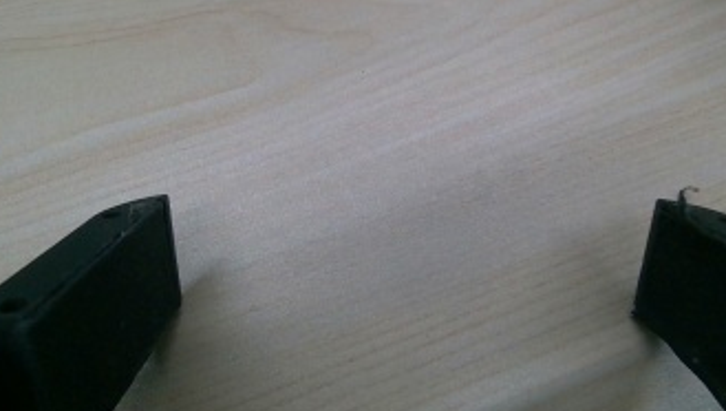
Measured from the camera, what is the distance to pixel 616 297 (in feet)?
0.323

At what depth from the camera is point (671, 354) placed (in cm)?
9.3

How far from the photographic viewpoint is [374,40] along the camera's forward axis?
129mm

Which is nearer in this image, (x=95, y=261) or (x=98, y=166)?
(x=95, y=261)

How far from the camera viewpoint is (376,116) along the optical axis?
11.8 cm

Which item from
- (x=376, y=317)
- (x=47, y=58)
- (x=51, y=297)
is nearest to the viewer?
(x=51, y=297)

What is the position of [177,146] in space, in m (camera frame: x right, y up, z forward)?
(-0.045, 0.014, 0.115)

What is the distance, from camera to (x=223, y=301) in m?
0.099

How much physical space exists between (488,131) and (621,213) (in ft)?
0.114

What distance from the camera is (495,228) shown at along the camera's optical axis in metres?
0.105

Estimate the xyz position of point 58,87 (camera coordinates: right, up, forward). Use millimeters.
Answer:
(-79, 31, 123)

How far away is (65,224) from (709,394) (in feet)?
0.447

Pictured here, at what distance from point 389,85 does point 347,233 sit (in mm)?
42

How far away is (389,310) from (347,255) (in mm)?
15

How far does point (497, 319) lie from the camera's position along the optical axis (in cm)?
9.7

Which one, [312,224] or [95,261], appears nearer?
[95,261]

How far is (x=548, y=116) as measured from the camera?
0.118m

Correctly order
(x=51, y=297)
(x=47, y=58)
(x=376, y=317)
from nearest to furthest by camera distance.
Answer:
1. (x=51, y=297)
2. (x=376, y=317)
3. (x=47, y=58)

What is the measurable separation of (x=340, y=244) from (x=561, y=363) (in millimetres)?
50

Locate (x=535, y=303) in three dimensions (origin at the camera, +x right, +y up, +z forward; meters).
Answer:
(0.035, -0.020, 0.098)

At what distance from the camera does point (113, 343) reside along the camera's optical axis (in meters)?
0.069
